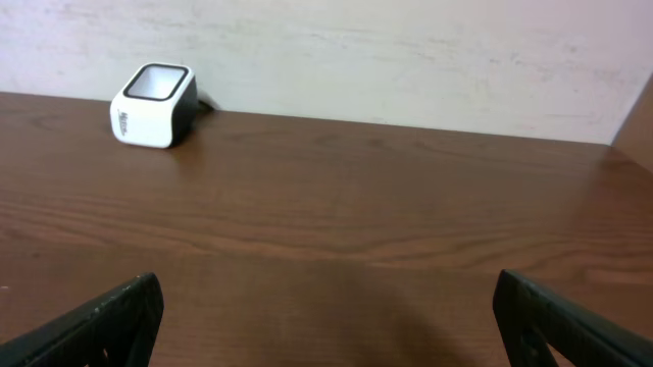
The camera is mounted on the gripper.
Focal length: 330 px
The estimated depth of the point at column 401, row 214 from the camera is 39.0 cm.
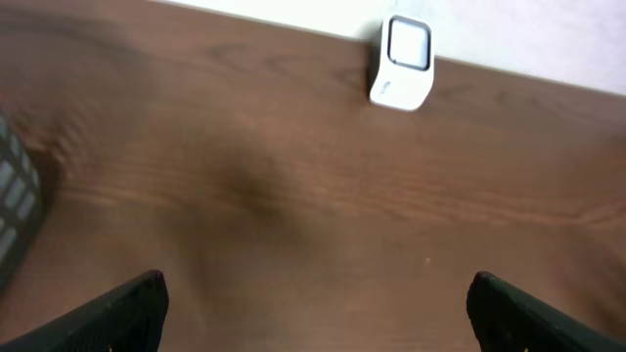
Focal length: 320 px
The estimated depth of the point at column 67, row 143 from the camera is 34.3 cm.
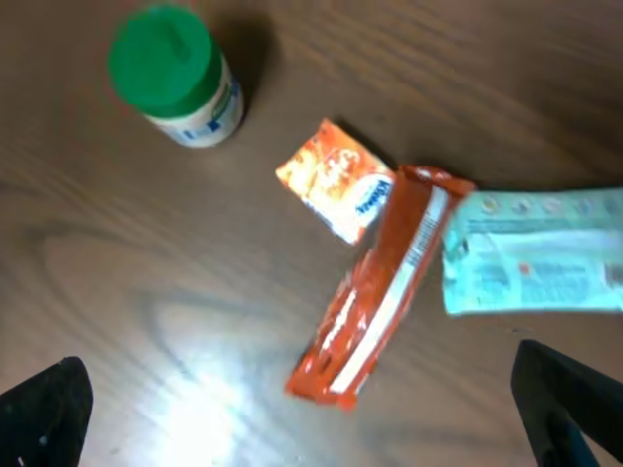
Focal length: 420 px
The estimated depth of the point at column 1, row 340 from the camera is 32.0 cm.
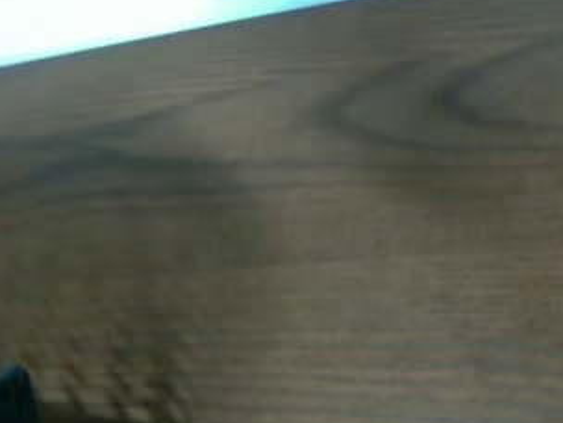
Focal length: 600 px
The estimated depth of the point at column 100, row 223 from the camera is 47.4 cm.
